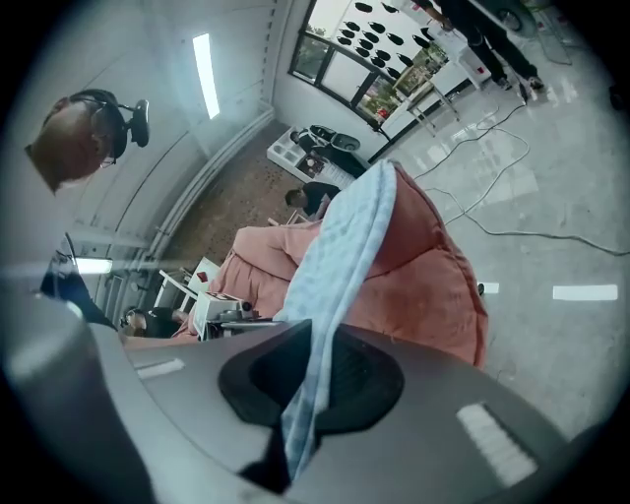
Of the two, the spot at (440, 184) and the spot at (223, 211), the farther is the spot at (223, 211).
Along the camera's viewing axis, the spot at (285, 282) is 0.53 metres out.
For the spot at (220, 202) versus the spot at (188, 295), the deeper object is the spot at (220, 202).
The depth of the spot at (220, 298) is 0.21 metres.
